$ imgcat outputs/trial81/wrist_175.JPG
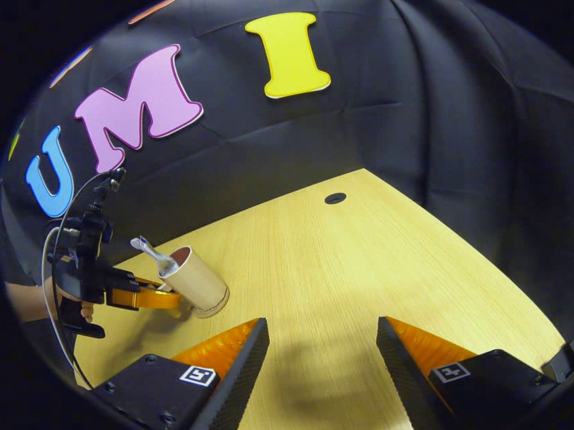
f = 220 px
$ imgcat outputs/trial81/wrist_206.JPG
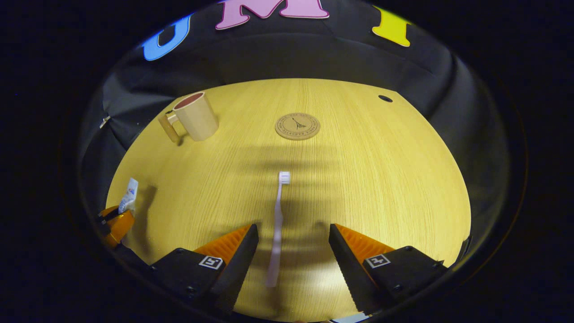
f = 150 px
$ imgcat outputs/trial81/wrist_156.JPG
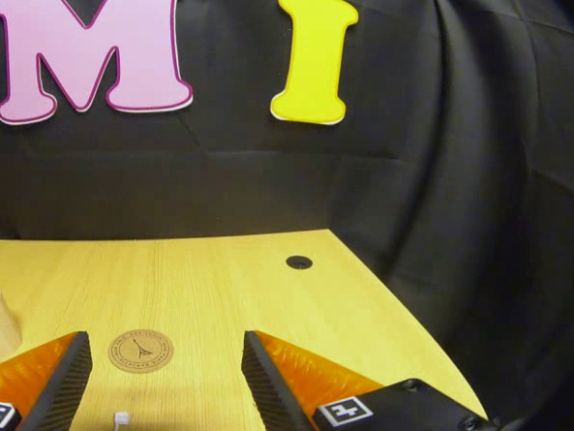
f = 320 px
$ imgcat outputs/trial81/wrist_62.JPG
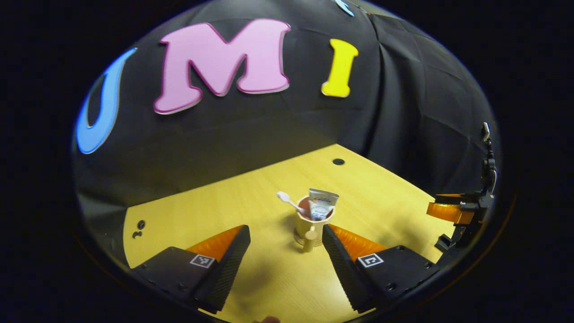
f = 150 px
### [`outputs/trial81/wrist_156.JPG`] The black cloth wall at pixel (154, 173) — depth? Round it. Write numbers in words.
Fifty-three centimetres

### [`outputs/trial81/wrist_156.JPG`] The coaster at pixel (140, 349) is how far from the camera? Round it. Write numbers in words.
Thirty-four centimetres

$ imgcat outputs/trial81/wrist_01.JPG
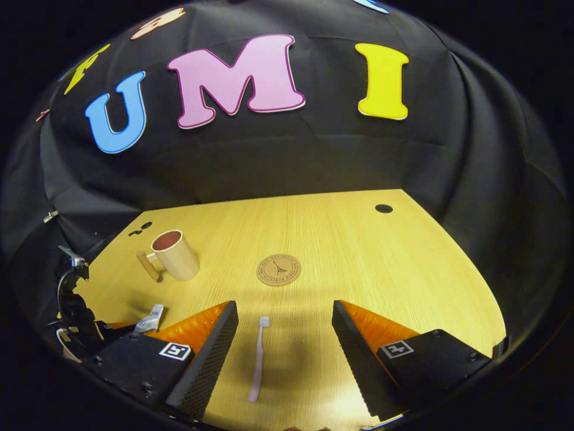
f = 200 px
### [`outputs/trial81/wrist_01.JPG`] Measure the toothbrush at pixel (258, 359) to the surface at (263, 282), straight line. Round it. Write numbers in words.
Seventeen centimetres

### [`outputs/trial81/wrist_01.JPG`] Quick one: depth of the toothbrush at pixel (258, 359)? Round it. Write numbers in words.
Twenty centimetres

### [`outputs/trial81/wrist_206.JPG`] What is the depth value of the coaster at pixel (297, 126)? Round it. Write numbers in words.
Twenty-eight centimetres

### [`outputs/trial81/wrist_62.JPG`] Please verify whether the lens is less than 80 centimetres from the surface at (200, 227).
Yes

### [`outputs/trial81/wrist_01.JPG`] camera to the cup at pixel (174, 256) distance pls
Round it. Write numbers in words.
Thirty-one centimetres

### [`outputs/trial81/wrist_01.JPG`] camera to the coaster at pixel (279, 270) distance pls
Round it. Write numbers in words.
Thirty-six centimetres

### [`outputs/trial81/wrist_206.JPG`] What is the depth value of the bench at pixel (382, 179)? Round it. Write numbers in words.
Twenty centimetres

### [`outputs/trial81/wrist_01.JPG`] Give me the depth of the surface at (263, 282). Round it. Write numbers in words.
Thirty-four centimetres

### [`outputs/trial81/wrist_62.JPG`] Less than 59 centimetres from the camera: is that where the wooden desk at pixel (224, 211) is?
Yes

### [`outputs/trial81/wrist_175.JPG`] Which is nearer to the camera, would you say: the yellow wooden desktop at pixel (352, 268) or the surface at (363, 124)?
The yellow wooden desktop at pixel (352, 268)

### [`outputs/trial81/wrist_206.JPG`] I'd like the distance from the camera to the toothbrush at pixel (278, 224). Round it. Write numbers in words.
Seventeen centimetres

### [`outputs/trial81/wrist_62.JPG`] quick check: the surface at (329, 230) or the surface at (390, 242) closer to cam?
The surface at (329, 230)

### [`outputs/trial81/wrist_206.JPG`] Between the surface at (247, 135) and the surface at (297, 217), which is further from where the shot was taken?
The surface at (247, 135)

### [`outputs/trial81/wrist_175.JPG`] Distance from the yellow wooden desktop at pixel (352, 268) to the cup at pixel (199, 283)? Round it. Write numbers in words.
Twenty-three centimetres

